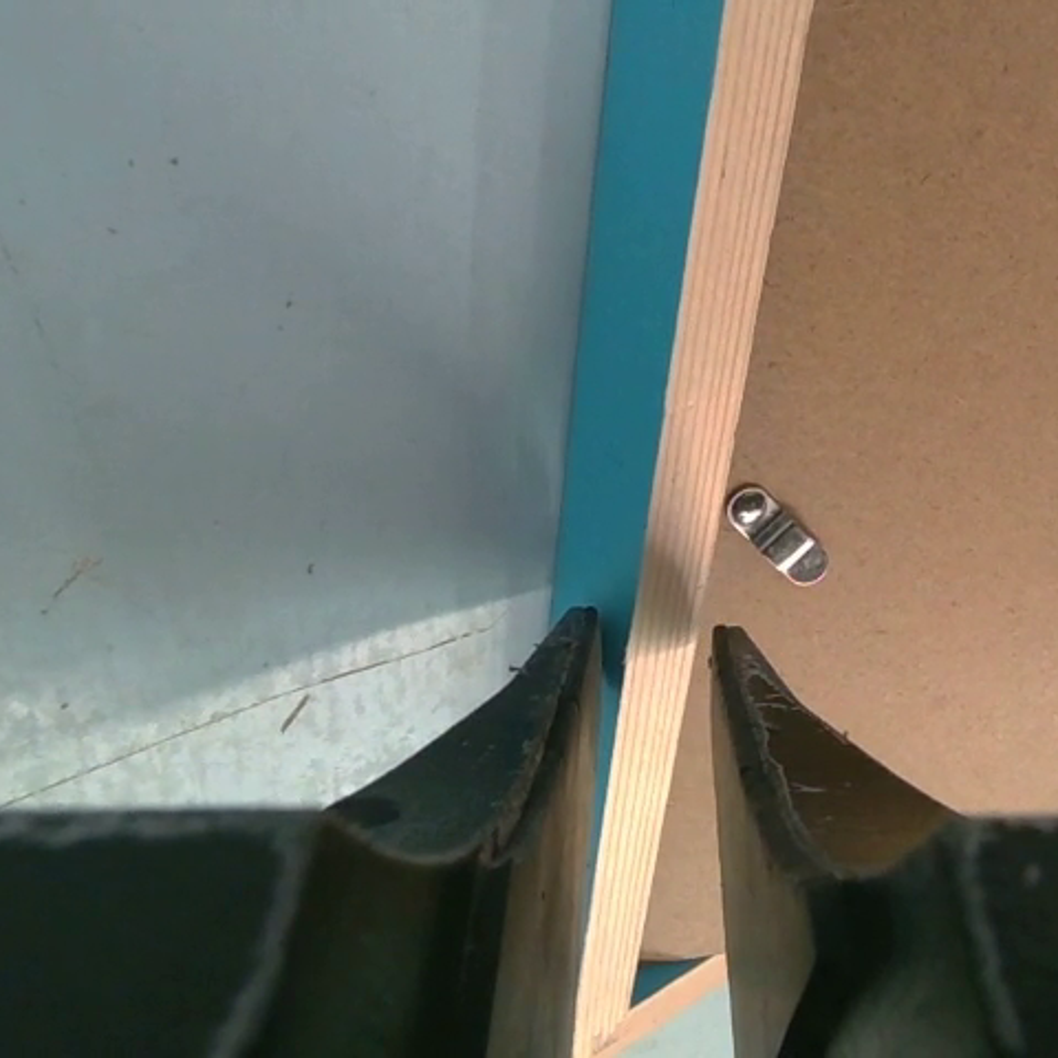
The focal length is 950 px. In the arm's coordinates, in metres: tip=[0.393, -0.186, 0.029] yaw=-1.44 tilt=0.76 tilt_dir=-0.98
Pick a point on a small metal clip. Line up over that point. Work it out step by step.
Small metal clip: pixel (759, 516)
Going straight down, the gripper lands at: (660, 645)
Error right in the picture ≈ 0.027 m
Error up in the picture ≈ 0.011 m
Picture right, in the arm's axes = (cos(yaw), sin(yaw)) = (cos(-1.44), sin(-1.44)) = (0.130, -0.991)
Picture up, in the arm's axes = (-sin(yaw), cos(yaw)) = (0.991, 0.130)
Move = error right × picture right + error up × picture up = 0.027 × (0.130, -0.991) + 0.011 × (0.991, 0.130) = (0.014, -0.025) m
Goal = tip + move = (0.393, -0.186) + (0.014, -0.025) = (0.407, -0.211) m
Length of the move = √(0.014² + (-0.025)²) = 0.029 m
Already lined up (within 0.02 m)? 0.029 ≥ 0.02, so no
